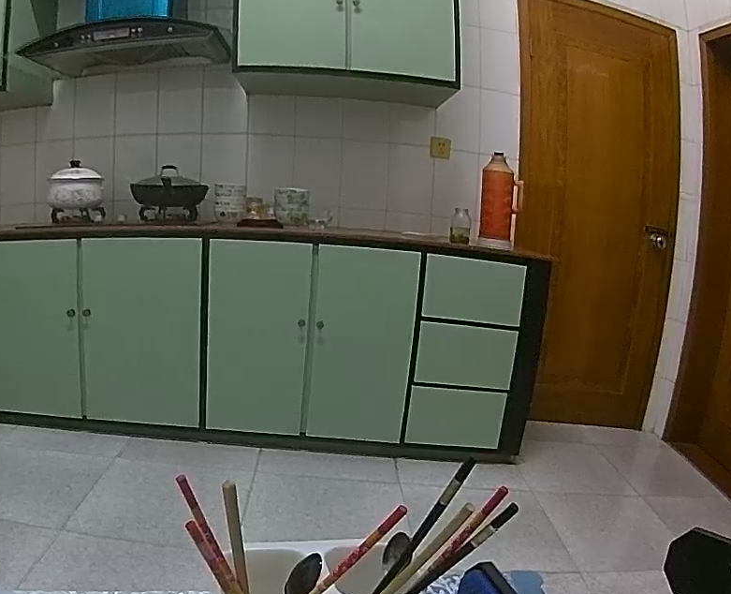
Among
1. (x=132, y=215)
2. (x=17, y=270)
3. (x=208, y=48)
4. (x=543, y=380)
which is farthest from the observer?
(x=543, y=380)

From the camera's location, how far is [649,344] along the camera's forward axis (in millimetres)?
2676

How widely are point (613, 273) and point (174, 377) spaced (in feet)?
6.686

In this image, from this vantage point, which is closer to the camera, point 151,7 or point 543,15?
point 151,7

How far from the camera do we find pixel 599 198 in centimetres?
253.4

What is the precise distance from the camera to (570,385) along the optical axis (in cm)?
267.2

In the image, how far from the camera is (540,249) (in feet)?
8.370

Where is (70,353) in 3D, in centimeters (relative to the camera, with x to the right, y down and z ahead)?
(-107.5, 18.6, 190.6)

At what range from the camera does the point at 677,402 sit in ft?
8.433

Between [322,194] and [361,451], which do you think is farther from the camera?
[322,194]

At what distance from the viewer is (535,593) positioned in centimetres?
59.4

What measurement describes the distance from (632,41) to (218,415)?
2590mm

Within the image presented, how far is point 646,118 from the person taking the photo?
248.9cm

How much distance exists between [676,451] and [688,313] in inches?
25.78

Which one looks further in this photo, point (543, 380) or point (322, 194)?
point (543, 380)

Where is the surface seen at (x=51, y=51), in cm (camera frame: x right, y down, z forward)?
(-109.8, -98.9, 180.7)

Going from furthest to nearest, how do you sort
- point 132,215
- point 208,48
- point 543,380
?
point 543,380, point 132,215, point 208,48

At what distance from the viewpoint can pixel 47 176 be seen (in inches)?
90.39

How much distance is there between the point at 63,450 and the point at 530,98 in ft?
7.931

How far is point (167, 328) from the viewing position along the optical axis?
1.921m

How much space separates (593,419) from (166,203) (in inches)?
87.49

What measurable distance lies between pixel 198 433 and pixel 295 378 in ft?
1.370

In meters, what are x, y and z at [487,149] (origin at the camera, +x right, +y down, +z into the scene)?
(0.555, -0.655, 2.458)
